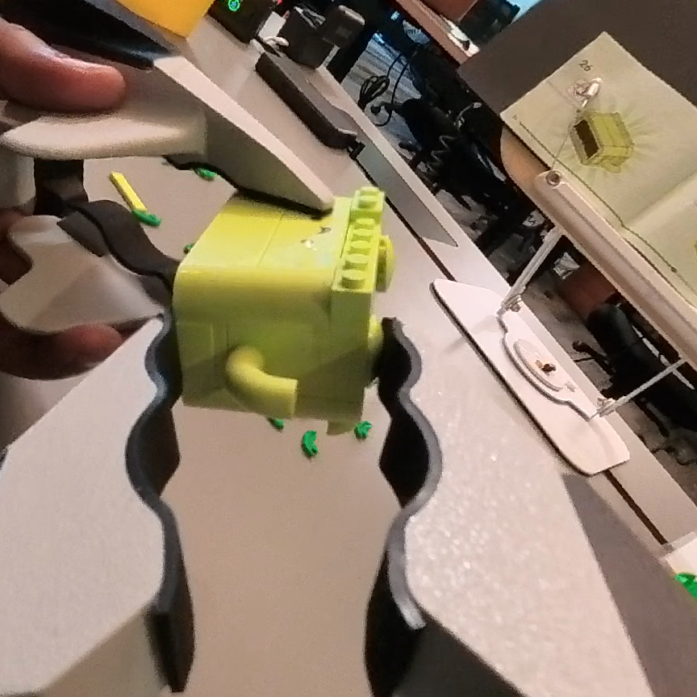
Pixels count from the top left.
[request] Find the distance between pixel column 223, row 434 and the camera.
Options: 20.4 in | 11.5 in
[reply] 11.5 in
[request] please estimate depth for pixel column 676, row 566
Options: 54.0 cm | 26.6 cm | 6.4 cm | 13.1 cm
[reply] 54.0 cm
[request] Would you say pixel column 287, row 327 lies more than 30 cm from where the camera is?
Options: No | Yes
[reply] No
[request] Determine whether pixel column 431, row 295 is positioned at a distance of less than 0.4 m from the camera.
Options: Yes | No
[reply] No
